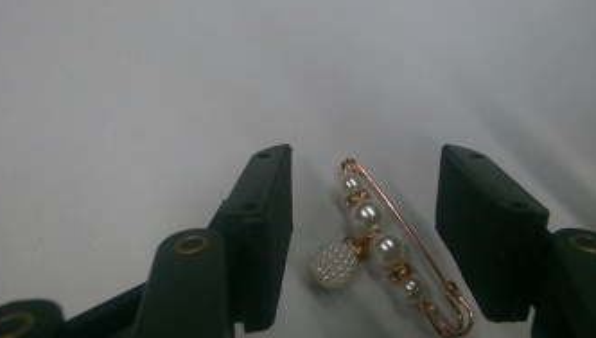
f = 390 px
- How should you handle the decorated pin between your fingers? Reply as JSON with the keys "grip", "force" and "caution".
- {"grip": "close both fingers evenly around the body of the pin", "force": "gentle", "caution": "avoid snagging the dangling ball or popping the pin open"}
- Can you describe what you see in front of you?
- A pin-shaped piece of jewellery lies on a plain, pale surface between my two open gripper fingers. It has a coppery-gold frame with a row of pearl-like beads and a small beaded ball hanging off one side. Nothing else is on the surface, apart from some soft shadows.
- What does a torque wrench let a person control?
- It lets a person control how tightly a bolt or nut is turned.
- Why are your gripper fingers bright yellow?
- They aren't yellow; my gripper fingers are a very dark, nearly black colour.
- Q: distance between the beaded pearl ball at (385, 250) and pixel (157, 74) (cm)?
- About 9.5cm
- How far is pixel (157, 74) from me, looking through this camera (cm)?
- About 13.6cm
